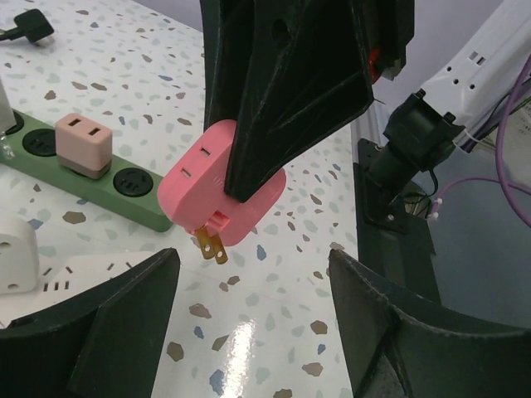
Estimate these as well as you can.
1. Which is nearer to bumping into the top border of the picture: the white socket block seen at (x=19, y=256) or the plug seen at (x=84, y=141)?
The plug.
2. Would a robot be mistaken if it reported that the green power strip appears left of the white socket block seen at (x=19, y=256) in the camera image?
Yes.
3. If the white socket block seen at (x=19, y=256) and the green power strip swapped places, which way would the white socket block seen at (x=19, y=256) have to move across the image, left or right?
Right.
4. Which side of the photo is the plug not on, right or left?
Right.
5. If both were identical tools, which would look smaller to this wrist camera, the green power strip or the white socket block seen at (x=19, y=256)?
The green power strip.
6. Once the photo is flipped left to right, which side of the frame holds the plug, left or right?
Right.
